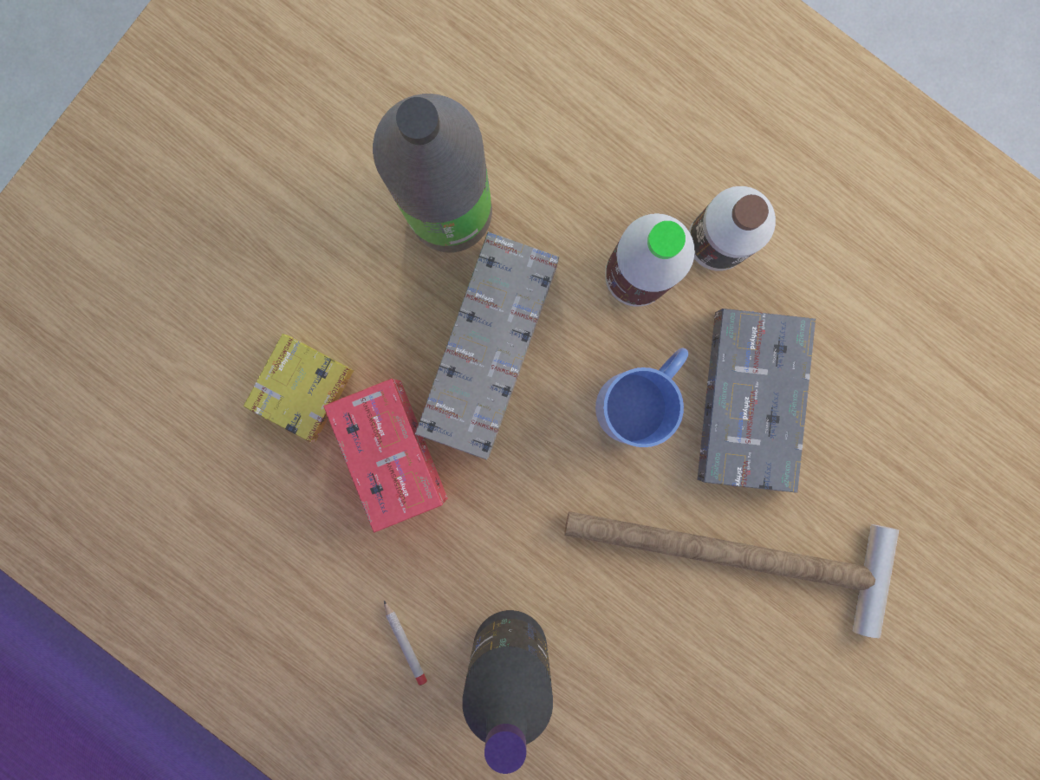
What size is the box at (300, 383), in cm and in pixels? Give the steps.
Physical size ~ 8.4 cm
Edge pixels: (279, 424), (318, 351)
Apparent size = sqrt((318 - 279)**2 + (424 - 351)**2) = 83 px
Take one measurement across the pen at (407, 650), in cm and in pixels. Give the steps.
Physical size ~ 9.3 cm
Edge pixels: (384, 601), (423, 684)
Apparent size = sqrt((423 - 384)**2 + (684 - 601)**2) = 92 px
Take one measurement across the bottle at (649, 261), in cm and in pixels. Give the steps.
Physical size ~ 6.2 cm
Edge pixels: (623, 235), (673, 285)
Apparent size = sqrt((673 - 623)**2 + (285 - 235)**2) = 71 px
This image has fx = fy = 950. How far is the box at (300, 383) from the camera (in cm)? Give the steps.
Depth = focal length * physical size / apparent size = 950 * 8.4 / 83 = 96.1 cm
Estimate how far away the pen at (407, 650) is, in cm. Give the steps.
Depth = focal length * physical size / apparent size = 950 * 9.3 / 92 = 96.0 cm
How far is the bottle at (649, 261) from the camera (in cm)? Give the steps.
Depth = focal length * physical size / apparent size = 950 * 6.2 / 71 = 83.0 cm
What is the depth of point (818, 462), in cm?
97.8
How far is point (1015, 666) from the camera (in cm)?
97.3
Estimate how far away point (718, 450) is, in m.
0.939
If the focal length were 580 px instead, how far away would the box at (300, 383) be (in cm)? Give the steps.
Depth = focal length * physical size / apparent size = 580 * 8.4 / 83 = 58.7 cm
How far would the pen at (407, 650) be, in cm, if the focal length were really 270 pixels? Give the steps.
Depth = focal length * physical size / apparent size = 270 * 9.3 / 92 = 27.3 cm
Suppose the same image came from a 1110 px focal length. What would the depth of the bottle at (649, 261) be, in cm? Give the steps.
Depth = focal length * physical size / apparent size = 1110 * 6.2 / 71 = 96.9 cm
